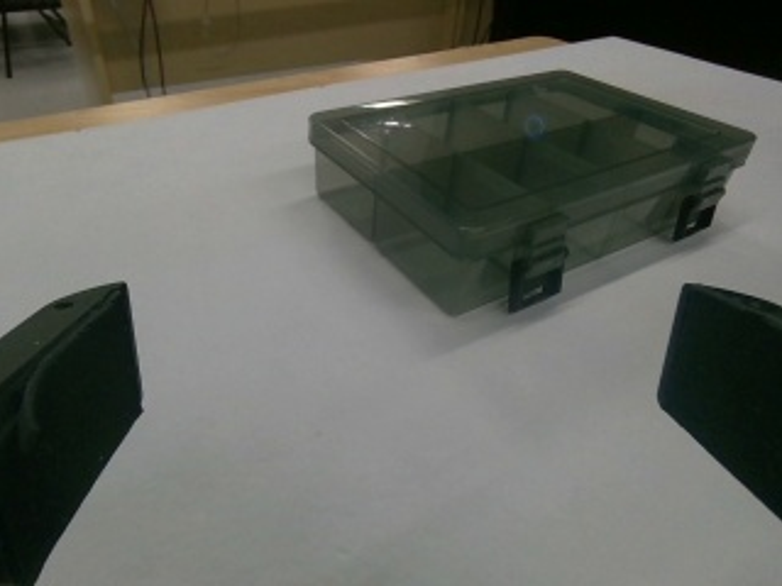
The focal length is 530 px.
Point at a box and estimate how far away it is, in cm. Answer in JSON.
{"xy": [529, 172], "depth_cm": 28.6}
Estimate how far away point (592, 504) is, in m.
0.16
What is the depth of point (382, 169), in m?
0.24
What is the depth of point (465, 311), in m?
0.23
